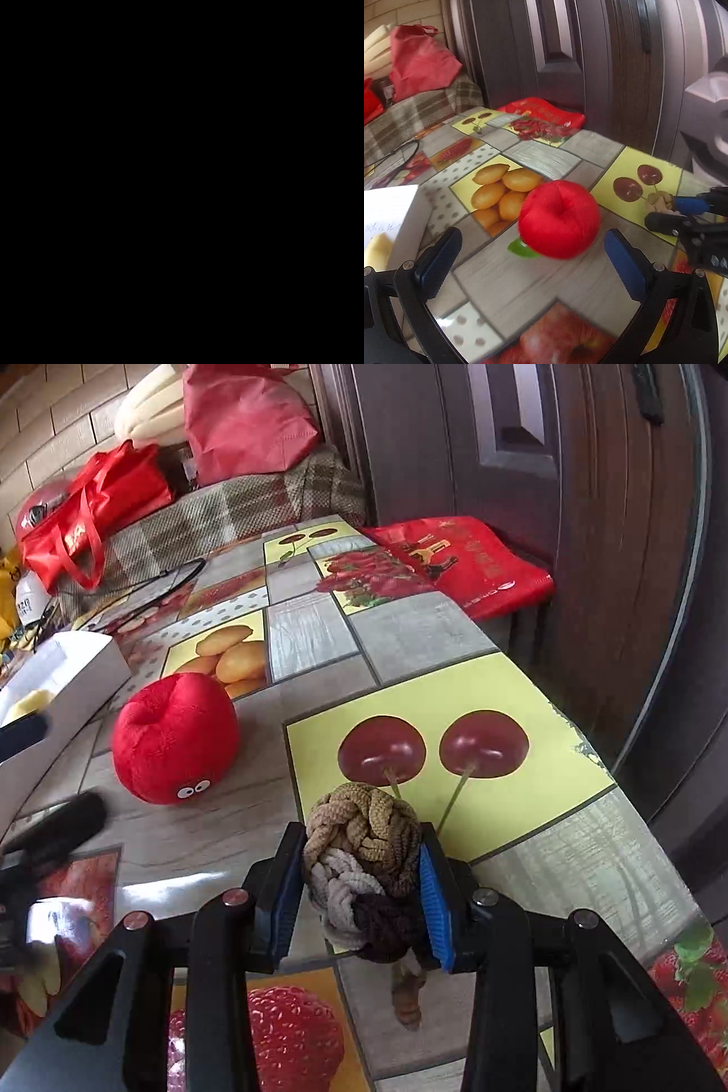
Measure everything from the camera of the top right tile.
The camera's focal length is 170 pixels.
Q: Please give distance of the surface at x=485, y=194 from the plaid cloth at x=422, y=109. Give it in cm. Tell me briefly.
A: Roughly 49.0 centimeters in a straight line.
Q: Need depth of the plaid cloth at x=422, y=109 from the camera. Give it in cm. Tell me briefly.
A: Looks like 43.8 centimeters.
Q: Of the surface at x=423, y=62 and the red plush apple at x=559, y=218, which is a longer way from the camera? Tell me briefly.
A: That would be the surface at x=423, y=62.
